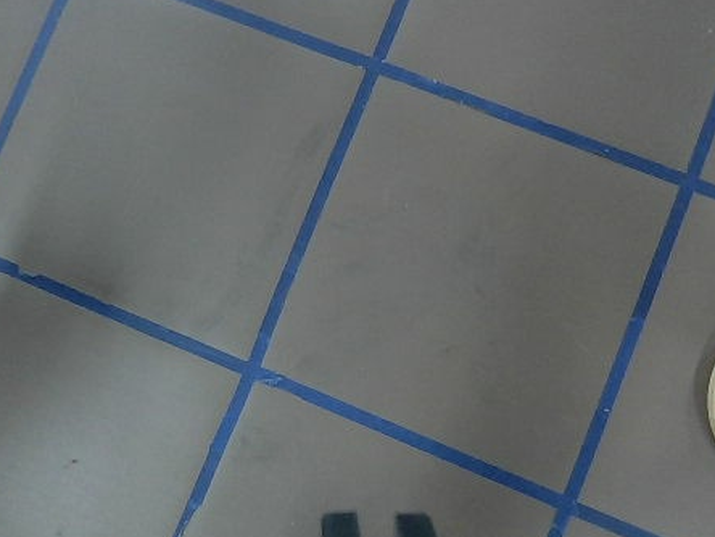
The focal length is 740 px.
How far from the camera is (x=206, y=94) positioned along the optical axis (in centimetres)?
55.0

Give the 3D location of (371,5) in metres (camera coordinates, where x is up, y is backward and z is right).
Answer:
(0.193, -0.551, 0.010)

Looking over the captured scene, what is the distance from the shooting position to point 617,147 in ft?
1.756

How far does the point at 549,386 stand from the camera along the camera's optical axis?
1.710 ft

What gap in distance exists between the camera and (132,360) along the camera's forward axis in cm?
53.3

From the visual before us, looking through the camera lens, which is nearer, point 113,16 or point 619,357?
point 619,357

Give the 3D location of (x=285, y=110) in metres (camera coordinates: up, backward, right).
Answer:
(0.116, -0.547, -0.053)

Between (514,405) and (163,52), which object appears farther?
(163,52)

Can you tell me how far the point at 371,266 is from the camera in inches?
21.01

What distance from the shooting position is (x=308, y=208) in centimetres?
53.9

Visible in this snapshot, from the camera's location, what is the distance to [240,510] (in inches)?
20.48

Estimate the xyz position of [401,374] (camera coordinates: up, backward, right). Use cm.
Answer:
(-7.5, -52.6, 3.1)

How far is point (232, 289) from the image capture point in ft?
1.757

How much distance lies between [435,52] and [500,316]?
0.644 ft

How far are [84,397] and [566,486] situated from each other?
0.346 meters

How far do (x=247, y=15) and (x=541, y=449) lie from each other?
37.8 centimetres

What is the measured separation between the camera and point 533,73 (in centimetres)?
54.2

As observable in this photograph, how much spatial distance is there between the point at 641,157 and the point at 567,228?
0.237ft

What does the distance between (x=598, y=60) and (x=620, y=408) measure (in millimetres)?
246

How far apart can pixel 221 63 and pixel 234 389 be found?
0.786 ft
